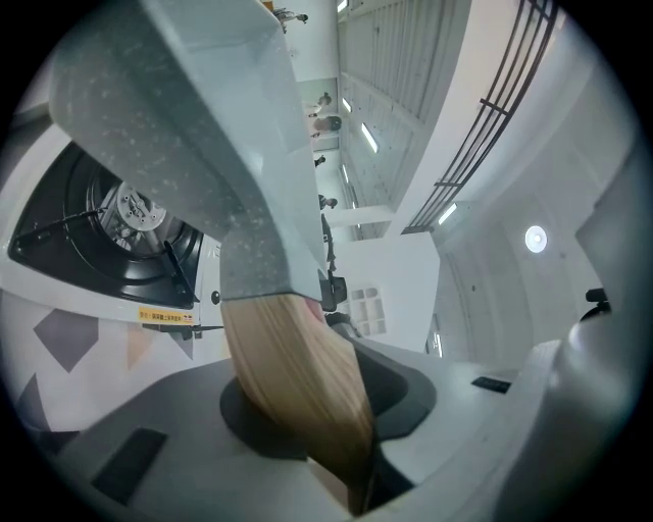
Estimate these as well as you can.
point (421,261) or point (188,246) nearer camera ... point (188,246)
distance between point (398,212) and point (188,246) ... 3.1 meters
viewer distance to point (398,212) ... 2.7 meters
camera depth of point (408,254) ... 3.4 meters
